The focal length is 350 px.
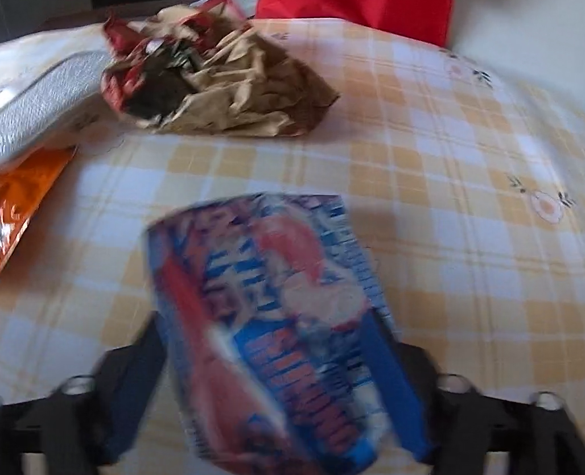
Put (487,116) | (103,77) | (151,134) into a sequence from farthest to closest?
(487,116)
(151,134)
(103,77)

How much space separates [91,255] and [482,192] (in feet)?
0.771

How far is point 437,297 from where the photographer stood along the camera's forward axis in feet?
0.529

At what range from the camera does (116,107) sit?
0.557 ft

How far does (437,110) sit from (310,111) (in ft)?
0.401

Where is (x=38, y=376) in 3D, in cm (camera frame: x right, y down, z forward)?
(-11.2, 6.4, 11.8)

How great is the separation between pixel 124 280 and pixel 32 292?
0.054 metres

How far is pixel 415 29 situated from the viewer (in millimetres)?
310

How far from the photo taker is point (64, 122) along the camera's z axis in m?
0.186

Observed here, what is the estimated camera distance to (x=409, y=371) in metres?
0.082

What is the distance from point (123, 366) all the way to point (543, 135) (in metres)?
0.362

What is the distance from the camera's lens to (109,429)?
2.44 inches

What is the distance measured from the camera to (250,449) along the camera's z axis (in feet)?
0.315

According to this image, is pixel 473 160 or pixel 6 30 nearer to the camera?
pixel 473 160

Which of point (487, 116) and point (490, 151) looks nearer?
point (490, 151)

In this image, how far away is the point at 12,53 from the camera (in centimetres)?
30.1

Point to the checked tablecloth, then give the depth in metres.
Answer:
(493,235), 0.187 metres

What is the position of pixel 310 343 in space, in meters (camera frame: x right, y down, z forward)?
(0.007, 0.037, 0.119)
